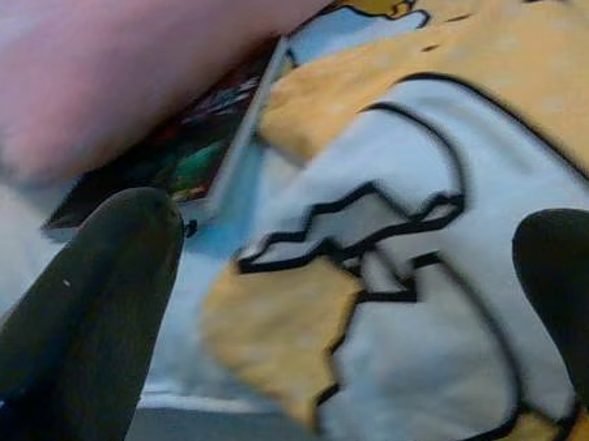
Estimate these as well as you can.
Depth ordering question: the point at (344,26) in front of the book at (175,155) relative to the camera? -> no
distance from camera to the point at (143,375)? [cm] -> 8.6
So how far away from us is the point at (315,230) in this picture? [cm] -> 25.9
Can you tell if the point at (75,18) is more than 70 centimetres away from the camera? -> no
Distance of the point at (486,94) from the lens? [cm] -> 24.3
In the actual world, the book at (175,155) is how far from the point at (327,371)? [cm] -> 17.8
